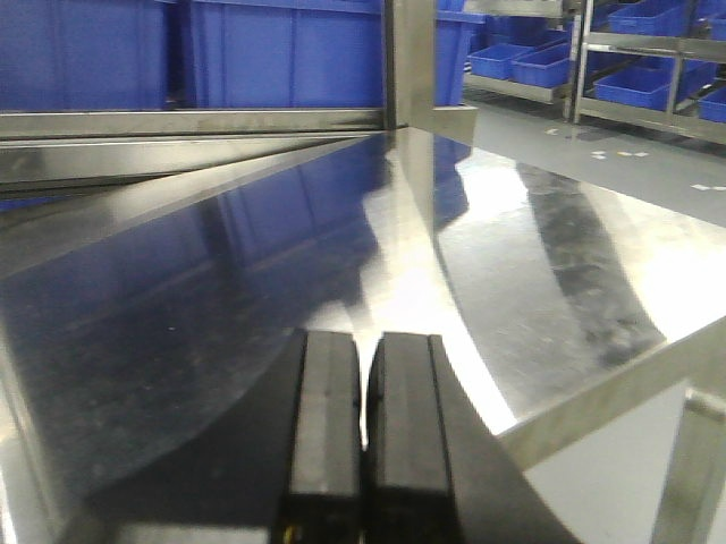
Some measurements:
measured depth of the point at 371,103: 32.6 inches.
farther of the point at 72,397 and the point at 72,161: The point at 72,161.
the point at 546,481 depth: 12.3 inches.
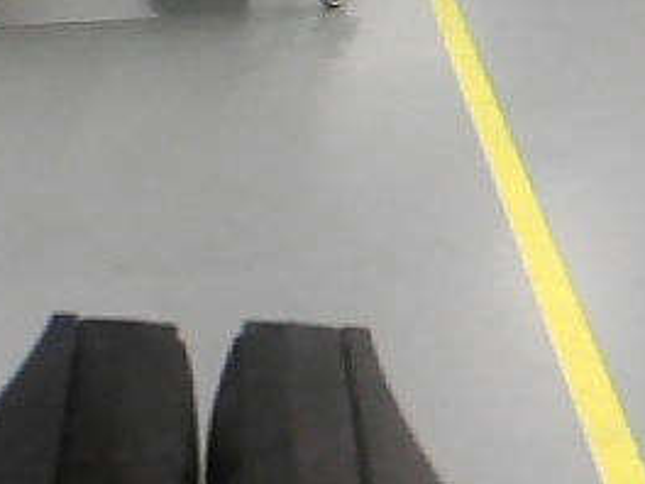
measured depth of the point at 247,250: 71.1 inches.
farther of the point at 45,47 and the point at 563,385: The point at 45,47.
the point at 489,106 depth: 87.4 inches.
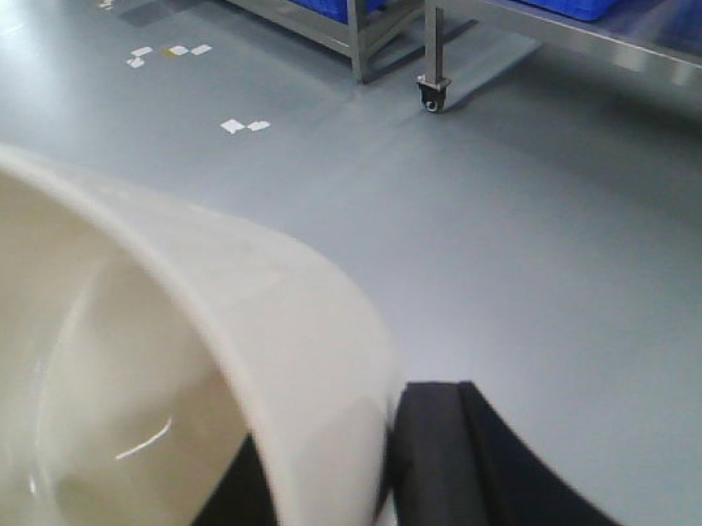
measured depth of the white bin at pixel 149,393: 7.6 inches.
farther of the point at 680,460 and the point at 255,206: The point at 255,206.
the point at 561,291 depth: 53.8 inches.
